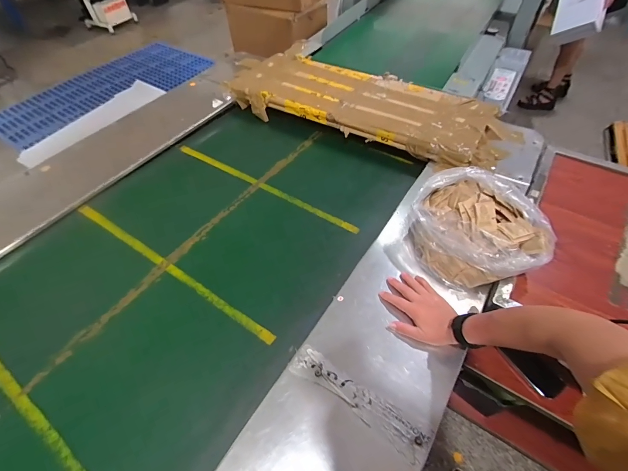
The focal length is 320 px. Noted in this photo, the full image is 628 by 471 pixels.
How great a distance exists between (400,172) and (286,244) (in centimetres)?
46.8

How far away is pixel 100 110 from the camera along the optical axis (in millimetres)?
1438

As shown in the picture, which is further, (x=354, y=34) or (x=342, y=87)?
(x=354, y=34)

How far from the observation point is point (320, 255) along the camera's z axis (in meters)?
0.811

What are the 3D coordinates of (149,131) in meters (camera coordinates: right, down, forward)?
(-0.640, -0.405, 1.229)

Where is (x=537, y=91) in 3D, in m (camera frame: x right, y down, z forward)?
(1.498, -0.965, 2.117)

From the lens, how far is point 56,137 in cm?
135.0

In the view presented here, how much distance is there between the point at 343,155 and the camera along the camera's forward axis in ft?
3.612

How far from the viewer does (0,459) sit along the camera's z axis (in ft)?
1.813

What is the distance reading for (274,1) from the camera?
2004 millimetres

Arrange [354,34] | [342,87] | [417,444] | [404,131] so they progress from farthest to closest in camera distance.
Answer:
[354,34]
[342,87]
[404,131]
[417,444]

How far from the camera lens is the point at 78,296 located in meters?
0.778

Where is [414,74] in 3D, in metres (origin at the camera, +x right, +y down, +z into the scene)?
(0.394, -0.627, 1.230)

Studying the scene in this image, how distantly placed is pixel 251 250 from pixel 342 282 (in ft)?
0.857

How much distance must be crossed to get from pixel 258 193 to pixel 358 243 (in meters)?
0.336

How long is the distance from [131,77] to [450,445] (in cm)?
231.6

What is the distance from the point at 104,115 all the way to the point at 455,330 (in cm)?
164.4

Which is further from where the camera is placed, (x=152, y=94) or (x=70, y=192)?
(x=152, y=94)

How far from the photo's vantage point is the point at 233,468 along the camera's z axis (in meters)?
0.502

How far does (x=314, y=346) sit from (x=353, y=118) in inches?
29.54

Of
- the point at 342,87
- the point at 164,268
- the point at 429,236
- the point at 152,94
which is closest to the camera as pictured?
the point at 429,236

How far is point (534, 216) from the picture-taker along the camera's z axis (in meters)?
0.671

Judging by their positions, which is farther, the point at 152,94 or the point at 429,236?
the point at 152,94
